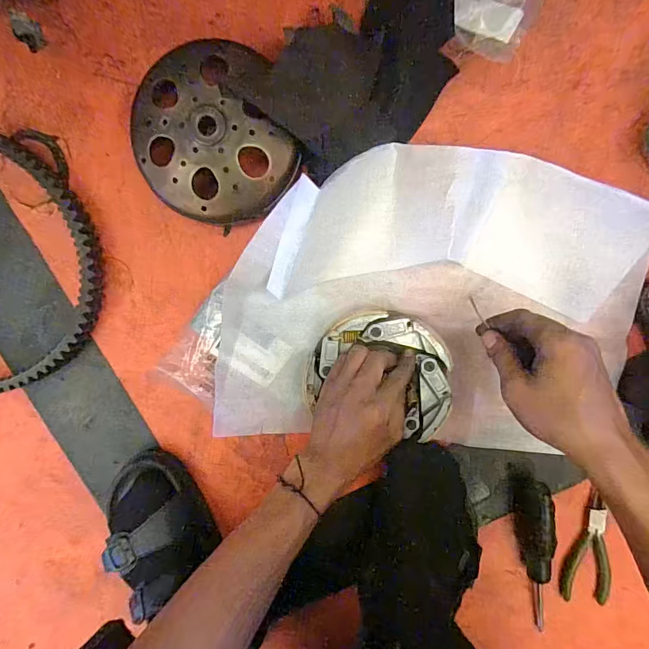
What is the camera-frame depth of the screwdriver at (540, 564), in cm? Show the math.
Opposite edges: (543, 483), (538, 630)
Real size across the line of sight ≈ 15.4 cm
Size in pixels = √((543 - 538)² + (630 - 483)²) = 147 px
Focal length ≈ 410 px
Depth = focal length · real size / size in pixels = 410 · 15.4 / 147 = 43.0 cm
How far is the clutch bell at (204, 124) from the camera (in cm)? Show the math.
Opposite edges: (217, 38), (217, 225)
Real size across the line of sight ≈ 17.3 cm
Size in pixels = 225 - 38 = 187 px
Depth = focal length · real size / size in pixels = 410 · 17.3 / 187 = 37.9 cm
